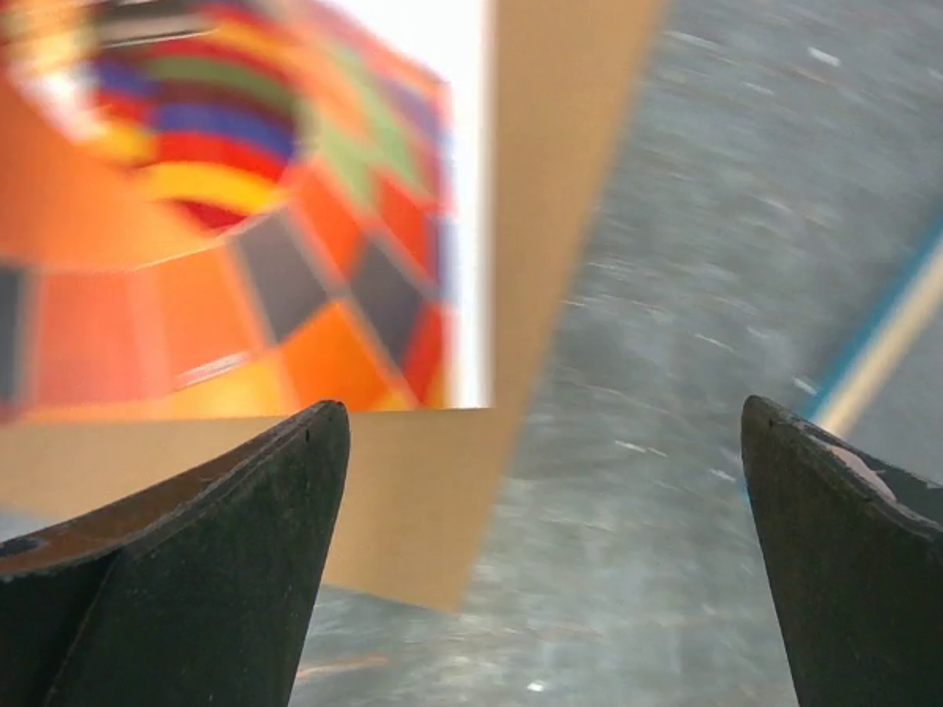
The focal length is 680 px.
**Question:** What's the left-right separation from the fingertips to the brown backing board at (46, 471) in cm? Return JSON. Use signs: + is right.
**Answer:** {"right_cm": -20.2}

**Question:** Moving forward 8cm along where it's aimed, does the hand stay short of the brown backing board? Return JSON.
**Answer:** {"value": false}

